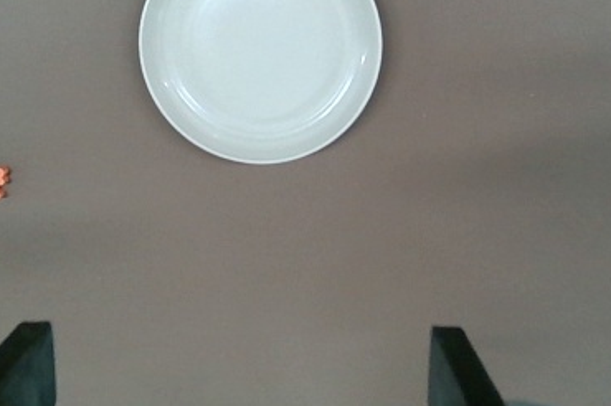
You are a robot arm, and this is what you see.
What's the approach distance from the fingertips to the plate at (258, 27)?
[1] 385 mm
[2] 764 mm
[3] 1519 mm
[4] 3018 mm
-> 1
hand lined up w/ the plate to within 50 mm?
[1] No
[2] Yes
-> 1
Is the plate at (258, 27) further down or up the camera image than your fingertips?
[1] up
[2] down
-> 1
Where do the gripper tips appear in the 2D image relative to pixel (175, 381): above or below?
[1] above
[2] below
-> 1
